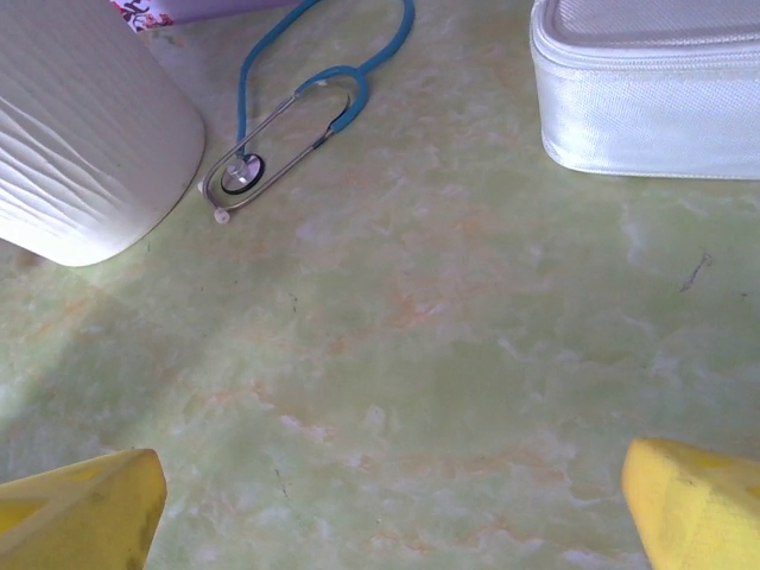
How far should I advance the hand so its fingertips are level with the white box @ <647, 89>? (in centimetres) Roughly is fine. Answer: Close to 18 centimetres.
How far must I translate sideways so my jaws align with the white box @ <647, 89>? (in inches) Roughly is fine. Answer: Just about 5 inches right.
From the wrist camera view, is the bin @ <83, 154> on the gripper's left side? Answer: Yes.
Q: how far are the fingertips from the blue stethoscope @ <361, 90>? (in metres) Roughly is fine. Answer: 0.38 metres away.
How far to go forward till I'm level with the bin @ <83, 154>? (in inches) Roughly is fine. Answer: Roughly 12 inches ahead of the tips.
